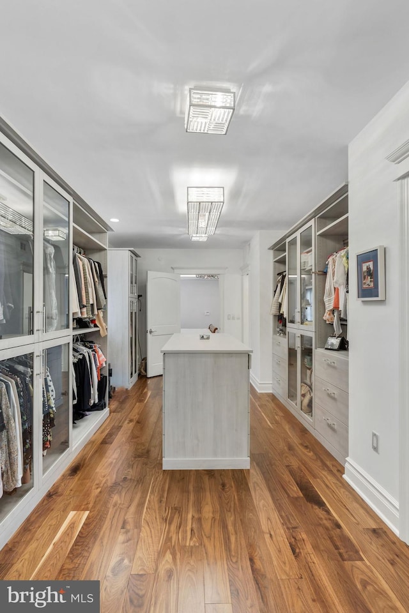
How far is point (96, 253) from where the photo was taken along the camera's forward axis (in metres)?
3.76

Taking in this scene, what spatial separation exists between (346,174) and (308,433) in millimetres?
2486

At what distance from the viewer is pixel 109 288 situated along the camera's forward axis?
5.27 metres

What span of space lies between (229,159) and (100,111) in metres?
1.10

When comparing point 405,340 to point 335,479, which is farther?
point 335,479

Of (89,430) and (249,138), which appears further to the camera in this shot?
(89,430)

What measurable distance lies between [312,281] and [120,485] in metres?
2.46

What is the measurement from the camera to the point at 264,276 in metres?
4.99

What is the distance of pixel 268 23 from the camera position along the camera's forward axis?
1.42 meters

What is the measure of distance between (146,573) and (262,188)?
3.19m

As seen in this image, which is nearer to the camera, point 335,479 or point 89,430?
point 335,479

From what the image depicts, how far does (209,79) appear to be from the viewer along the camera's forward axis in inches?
69.9

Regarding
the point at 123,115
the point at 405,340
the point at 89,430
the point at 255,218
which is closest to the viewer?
the point at 405,340

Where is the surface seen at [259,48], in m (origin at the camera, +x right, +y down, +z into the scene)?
(0.26, -1.22, 1.57)

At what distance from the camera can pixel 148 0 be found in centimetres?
131

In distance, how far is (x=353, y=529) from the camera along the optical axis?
182 cm

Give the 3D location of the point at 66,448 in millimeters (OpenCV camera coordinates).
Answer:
(-1079, 1109, 2580)

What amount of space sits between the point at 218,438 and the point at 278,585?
1121 mm

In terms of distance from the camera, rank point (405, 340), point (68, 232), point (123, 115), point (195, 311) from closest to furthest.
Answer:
point (405, 340)
point (123, 115)
point (68, 232)
point (195, 311)

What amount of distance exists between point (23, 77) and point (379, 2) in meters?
1.71

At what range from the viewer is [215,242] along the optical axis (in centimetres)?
606

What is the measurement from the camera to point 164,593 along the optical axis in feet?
4.60

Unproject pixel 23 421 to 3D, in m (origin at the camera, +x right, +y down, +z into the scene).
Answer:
(-1.05, 0.67, 1.92)
